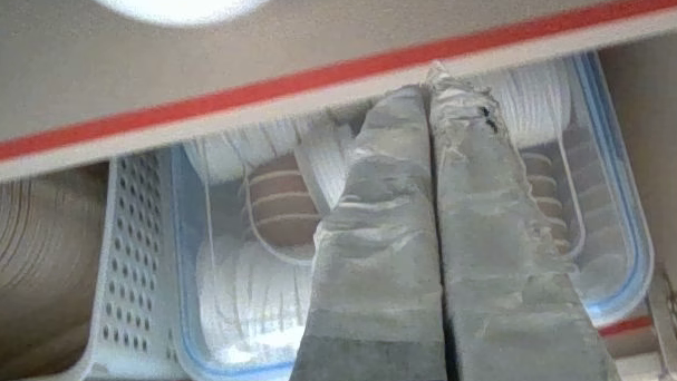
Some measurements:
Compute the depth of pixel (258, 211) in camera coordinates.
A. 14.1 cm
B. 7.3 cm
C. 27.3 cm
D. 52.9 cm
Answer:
D
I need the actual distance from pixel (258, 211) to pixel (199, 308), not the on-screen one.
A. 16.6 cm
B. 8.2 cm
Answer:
B
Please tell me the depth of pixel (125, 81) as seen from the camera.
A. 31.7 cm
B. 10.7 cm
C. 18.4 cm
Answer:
A
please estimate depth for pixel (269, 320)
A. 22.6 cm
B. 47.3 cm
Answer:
B
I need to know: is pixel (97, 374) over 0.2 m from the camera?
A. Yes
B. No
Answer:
A
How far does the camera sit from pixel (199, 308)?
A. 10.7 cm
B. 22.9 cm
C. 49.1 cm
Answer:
C
